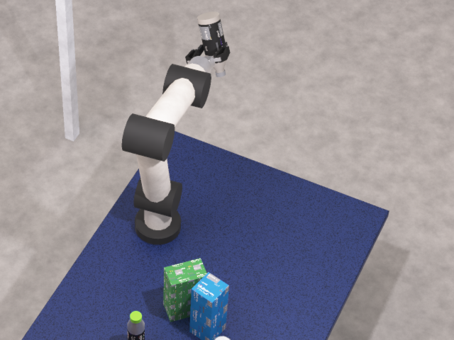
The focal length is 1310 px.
Operator: From the camera, how far is point (41,142)? Round it. Reply in plain English.
Robot: It's 4.7 m away.
Operator: From the camera, how far is the box at (181,287)? Round it. Reply in plain English.
Robot: It's 3.4 m away.
Operator: From the camera, how far is the bottle at (212,37)? Round it. Reply in plain English.
Robot: It's 3.8 m away.
Operator: From the camera, how far is point (275,73)? Round it. Reply in plain English.
Robot: It's 5.0 m away.
Operator: From the camera, how far is point (443,27)? Round it. Reply in plain English.
Robot: It's 5.2 m away.
